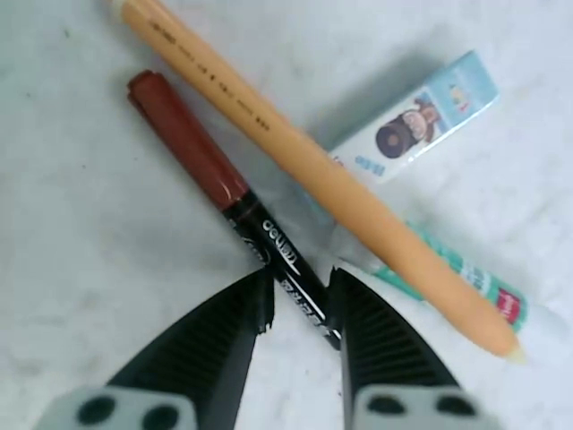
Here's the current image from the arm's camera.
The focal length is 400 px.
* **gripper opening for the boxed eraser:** 0.015m
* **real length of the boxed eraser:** 0.044m
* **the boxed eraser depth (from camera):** 0.107m
